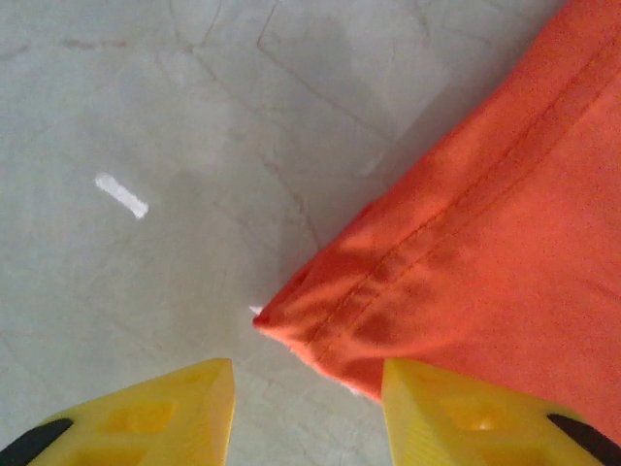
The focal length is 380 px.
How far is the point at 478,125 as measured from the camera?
0.083 m

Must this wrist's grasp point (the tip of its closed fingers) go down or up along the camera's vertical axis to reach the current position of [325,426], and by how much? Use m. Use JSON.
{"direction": "down", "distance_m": 0.022}

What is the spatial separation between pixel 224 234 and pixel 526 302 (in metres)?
0.081

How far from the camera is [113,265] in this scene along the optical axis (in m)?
0.089

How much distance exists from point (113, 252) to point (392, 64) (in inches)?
2.93

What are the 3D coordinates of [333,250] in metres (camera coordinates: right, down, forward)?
(0.007, 0.004, 0.090)

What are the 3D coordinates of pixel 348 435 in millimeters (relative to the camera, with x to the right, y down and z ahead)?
(13, 61, 115)

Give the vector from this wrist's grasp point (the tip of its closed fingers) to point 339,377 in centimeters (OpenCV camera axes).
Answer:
(0.8, 0.4, 1.0)

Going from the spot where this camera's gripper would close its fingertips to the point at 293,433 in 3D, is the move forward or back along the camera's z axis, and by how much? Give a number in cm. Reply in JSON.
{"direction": "forward", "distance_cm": 2.0}

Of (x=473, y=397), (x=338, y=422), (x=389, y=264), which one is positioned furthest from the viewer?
(x=338, y=422)

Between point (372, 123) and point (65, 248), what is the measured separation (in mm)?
75

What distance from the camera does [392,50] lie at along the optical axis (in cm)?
7.6

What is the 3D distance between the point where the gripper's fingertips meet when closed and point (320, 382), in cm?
1.5

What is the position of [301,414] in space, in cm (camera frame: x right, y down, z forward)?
(-0.1, 5.2, 11.0)

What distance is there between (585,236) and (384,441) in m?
0.081

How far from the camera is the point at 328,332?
0.097 meters

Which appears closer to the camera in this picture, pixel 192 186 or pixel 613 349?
pixel 192 186

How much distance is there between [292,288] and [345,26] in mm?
58

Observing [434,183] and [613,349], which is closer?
[434,183]

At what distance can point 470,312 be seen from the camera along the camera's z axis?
9.9 centimetres

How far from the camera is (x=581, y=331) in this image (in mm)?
106

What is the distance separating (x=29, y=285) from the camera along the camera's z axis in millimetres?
90

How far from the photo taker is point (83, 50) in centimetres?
7.2

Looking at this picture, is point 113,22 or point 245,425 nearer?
point 113,22

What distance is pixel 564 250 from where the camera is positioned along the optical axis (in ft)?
0.315

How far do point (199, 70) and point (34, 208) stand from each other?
48mm

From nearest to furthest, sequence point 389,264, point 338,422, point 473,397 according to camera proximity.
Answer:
point 473,397
point 389,264
point 338,422
